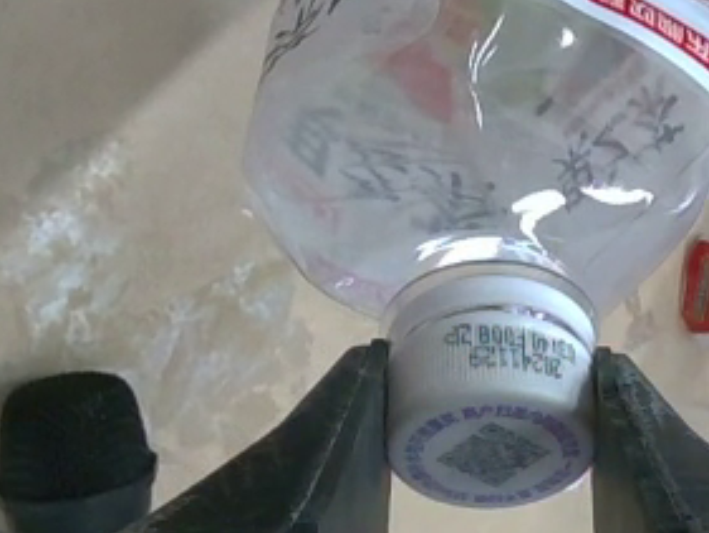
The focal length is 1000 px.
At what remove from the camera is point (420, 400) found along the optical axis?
134mm

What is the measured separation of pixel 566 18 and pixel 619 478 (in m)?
0.08

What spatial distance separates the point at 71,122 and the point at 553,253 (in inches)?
9.01

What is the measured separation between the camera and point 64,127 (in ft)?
1.15

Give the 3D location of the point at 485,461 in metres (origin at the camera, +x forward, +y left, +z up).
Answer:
(0.135, -0.018, -0.027)

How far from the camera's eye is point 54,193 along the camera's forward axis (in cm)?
34.9

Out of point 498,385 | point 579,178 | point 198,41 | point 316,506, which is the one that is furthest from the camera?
point 198,41

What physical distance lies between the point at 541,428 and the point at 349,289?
7.6cm

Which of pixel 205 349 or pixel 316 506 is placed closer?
pixel 316 506

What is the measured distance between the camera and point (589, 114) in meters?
0.15

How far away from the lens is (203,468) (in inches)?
15.32

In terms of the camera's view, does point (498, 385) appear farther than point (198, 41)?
No

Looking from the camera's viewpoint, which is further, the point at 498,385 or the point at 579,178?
the point at 579,178

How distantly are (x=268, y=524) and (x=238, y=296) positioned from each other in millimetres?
307

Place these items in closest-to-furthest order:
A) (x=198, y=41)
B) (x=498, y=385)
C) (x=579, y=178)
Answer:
1. (x=498, y=385)
2. (x=579, y=178)
3. (x=198, y=41)

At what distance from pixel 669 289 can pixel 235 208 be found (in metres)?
0.28

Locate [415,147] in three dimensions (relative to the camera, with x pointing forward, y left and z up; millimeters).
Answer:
(161, -10, 19)

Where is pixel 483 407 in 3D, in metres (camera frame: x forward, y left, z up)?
(0.130, -0.017, -0.019)

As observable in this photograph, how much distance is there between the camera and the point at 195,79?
374 millimetres

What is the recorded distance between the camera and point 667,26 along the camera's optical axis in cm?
15.5

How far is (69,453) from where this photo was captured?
0.32 m

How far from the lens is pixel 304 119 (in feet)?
0.55

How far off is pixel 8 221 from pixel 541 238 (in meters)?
0.23
